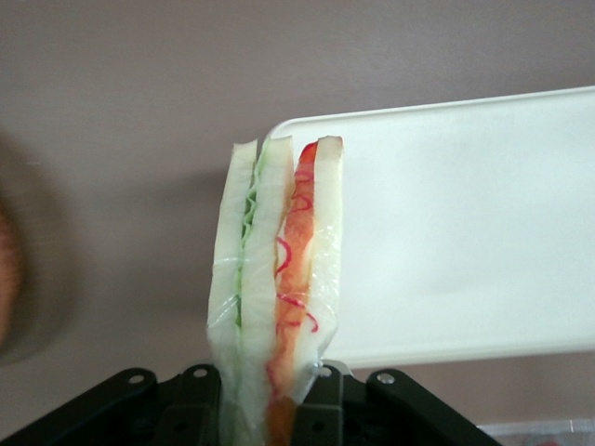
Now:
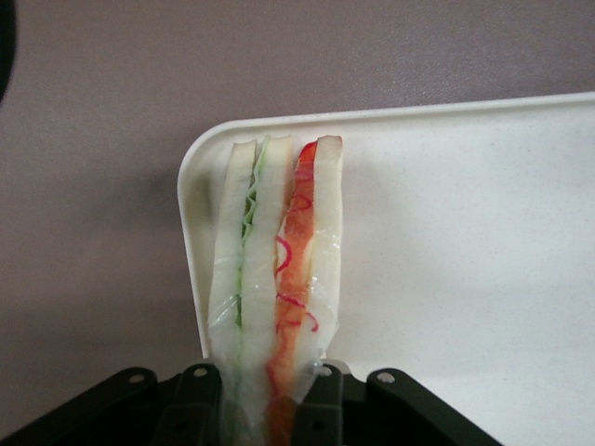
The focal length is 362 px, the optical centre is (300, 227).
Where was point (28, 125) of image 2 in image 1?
[171, 123]
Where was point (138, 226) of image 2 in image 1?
hidden
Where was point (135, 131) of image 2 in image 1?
[235, 124]
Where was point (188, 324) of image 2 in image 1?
hidden
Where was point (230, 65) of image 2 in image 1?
[289, 87]
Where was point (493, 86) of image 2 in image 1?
[424, 96]
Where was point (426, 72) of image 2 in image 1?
[391, 89]
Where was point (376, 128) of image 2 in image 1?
[367, 119]
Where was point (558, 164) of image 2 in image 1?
[458, 134]
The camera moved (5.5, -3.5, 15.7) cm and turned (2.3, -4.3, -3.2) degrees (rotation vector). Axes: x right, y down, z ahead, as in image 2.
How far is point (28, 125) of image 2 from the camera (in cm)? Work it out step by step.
In image 1: (171, 123)
Lens distortion: small
With the camera's turn undone = (171, 123) rotated by (-2.3, 4.3, 3.2) degrees = (207, 135)
Disparity in x = 207 - 28 = 179 px
Pixels from centre = 207 - 300 = -93 px
Depth = (focal length × move right - pixels from centre × move ahead) / disparity = (362 × 5.5 - (-93) × 15.7) / 179 = (1991 - (-1460.1)) / 179 = 3451.1 / 179 = 19.3 cm
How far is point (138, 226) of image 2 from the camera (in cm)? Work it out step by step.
In image 1: hidden, so can't triangulate
Depth ≈ 19.8 cm
